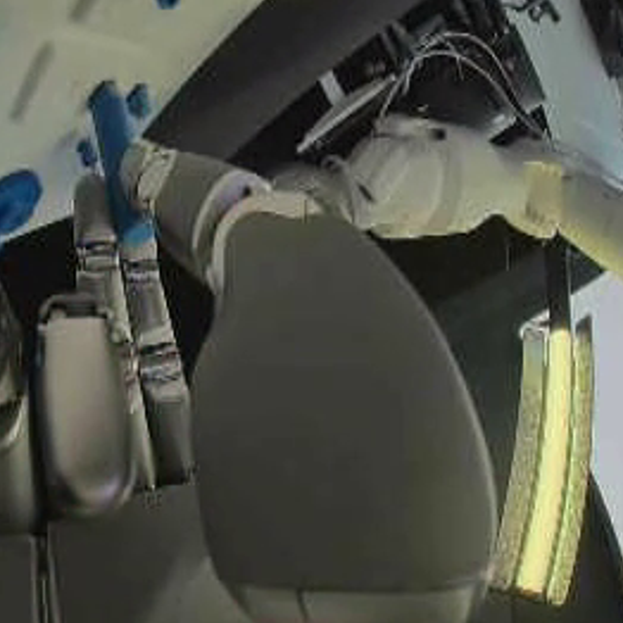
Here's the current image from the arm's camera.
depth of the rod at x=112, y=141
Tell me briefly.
About 14.6 cm.
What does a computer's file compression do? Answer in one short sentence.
It encodes data more compactly so that a file takes up less storage space.
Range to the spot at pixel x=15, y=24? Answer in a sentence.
Its depth is about 7.4 cm.
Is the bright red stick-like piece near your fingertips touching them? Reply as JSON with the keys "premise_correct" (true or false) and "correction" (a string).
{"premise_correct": false, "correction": "The stick-like piece near the fingertips is blue, not red."}
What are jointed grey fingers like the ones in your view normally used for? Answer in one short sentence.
They are normally used for grasping and handling objects.
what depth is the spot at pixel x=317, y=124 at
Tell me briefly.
145.9 cm or so.
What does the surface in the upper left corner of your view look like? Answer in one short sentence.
It is a pale, whitish surface with some coloured pieces on it.
